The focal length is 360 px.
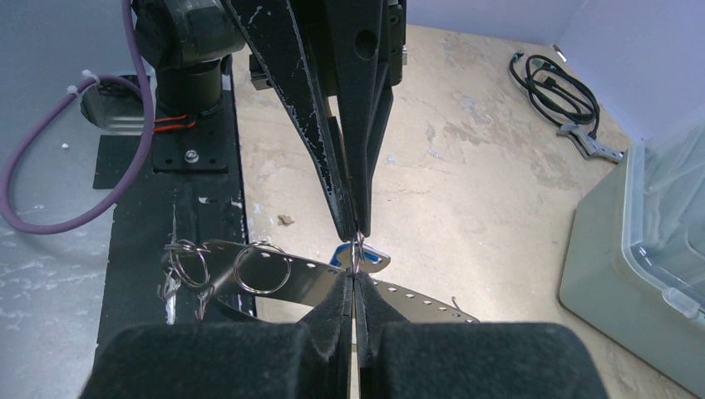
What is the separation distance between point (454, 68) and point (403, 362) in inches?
26.46

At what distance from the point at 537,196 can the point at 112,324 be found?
49.9 cm

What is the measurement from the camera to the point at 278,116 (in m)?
0.445

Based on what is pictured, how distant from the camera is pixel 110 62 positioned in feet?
1.351

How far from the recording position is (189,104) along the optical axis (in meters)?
0.375

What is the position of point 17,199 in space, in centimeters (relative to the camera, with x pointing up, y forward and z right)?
(0.4, 29.7, -28.5)

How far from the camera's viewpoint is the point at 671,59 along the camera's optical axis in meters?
0.635

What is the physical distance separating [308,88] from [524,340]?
115 mm

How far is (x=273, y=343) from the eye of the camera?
3.4cm

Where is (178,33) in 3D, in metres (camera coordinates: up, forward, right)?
(0.138, 0.289, -0.146)

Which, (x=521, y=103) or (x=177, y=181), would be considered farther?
(x=521, y=103)

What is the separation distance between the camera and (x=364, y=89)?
12.9 centimetres

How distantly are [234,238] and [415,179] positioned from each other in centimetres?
22.7

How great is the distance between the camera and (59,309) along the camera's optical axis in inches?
10.29

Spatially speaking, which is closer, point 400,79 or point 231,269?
point 231,269

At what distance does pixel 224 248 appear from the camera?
158mm

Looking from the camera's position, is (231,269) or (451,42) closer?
(231,269)
